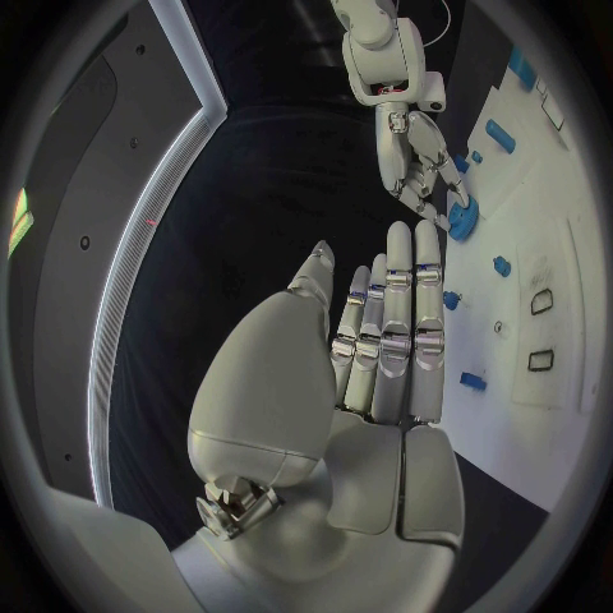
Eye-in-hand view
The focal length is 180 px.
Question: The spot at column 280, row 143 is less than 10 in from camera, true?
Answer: no

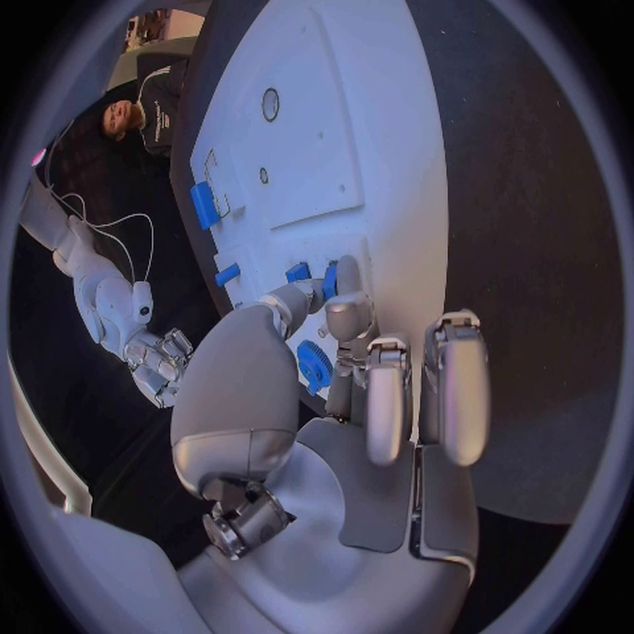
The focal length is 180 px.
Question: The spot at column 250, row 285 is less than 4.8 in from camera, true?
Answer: no

